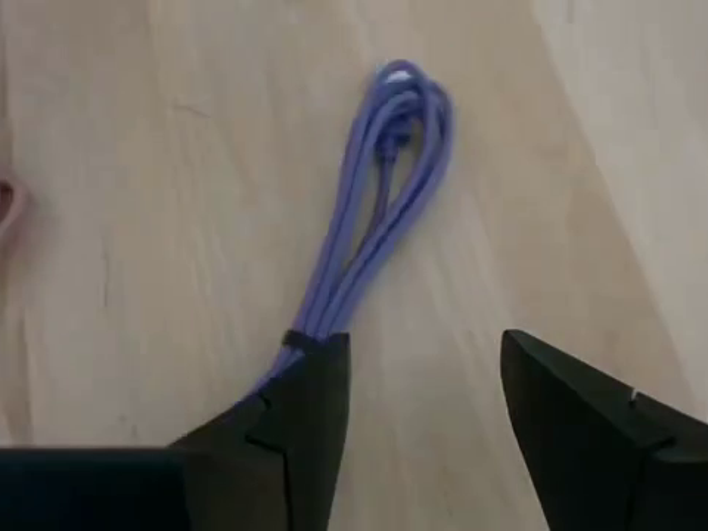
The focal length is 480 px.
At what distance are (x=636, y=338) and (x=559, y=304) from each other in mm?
26

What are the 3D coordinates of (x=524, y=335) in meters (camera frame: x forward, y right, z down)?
(0.101, 0.037, 0.015)

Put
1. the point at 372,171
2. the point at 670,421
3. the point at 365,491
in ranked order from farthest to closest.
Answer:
the point at 372,171
the point at 365,491
the point at 670,421

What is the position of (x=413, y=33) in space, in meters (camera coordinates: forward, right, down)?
(0.173, 0.022, -0.085)

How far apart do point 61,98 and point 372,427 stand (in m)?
0.144

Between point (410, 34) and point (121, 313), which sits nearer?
point (121, 313)

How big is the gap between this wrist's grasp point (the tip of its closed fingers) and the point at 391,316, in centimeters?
3.6

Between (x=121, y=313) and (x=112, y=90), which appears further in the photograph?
(x=112, y=90)

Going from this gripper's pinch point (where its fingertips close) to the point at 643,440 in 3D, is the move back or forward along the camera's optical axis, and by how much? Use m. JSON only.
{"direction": "back", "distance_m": 0.051}

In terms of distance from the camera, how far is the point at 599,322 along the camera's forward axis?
146 millimetres

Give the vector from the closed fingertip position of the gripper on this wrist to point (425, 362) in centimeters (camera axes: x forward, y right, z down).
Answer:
(3.2, 0.5, 1.0)

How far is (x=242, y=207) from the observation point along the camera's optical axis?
0.152 metres

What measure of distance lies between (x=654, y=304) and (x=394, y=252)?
0.281 feet

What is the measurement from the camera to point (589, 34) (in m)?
0.177

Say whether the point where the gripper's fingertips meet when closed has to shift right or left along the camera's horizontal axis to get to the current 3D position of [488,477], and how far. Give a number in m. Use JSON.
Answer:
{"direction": "right", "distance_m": 0.021}

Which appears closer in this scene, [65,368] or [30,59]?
[65,368]

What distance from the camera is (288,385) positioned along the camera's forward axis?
7.6 cm

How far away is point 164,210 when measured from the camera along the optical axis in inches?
5.93

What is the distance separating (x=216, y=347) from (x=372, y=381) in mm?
46

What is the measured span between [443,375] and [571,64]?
125 millimetres

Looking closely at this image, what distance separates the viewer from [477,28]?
175 mm

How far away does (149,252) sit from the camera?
146mm

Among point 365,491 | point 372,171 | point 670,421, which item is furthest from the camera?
point 372,171

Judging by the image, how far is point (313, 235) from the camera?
15.0 centimetres

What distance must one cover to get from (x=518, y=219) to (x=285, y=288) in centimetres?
7.8

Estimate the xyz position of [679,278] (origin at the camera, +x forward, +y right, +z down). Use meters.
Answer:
(0.151, 0.108, 0.004)

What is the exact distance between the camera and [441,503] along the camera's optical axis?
130 mm
